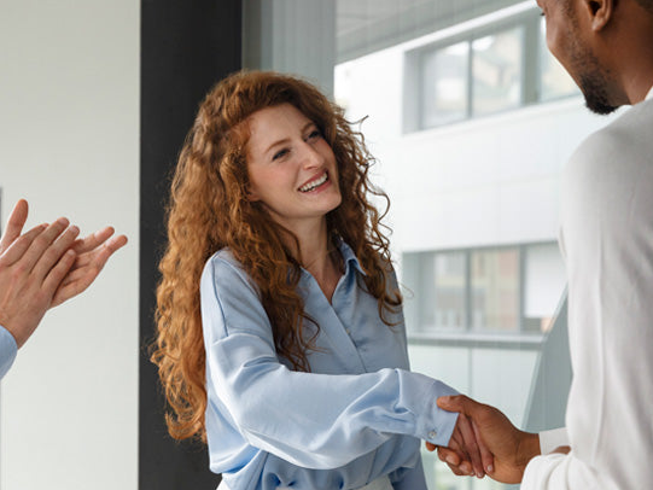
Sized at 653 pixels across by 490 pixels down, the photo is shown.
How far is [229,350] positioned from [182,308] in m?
0.32

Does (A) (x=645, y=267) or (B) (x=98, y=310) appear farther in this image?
(B) (x=98, y=310)

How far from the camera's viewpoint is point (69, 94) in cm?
379

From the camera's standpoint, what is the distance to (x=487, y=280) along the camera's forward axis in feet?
7.50

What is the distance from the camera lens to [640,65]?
3.59ft

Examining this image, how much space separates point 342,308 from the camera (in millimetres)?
1880

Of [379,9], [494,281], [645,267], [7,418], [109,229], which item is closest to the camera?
[645,267]

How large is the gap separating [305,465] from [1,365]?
20.6 inches

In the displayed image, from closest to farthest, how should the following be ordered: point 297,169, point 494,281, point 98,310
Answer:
point 297,169, point 494,281, point 98,310

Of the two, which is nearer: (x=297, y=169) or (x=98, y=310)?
(x=297, y=169)

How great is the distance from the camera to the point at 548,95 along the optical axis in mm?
2142

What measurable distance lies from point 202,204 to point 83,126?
1.82 m

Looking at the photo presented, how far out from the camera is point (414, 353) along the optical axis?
8.40 ft

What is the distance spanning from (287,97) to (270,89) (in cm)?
4

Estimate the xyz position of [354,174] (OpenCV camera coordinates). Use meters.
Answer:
(0.06, -0.16, 2.11)

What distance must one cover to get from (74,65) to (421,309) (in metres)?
1.95

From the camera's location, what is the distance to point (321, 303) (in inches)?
72.9

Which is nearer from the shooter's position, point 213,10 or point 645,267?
point 645,267

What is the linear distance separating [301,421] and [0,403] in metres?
3.40

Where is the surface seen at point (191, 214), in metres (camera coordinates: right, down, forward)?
(-0.28, -0.06, 1.98)

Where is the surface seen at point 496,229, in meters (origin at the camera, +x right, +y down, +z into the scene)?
(0.41, -0.04, 2.26)

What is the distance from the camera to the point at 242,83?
1.98 m

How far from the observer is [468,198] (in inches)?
93.1
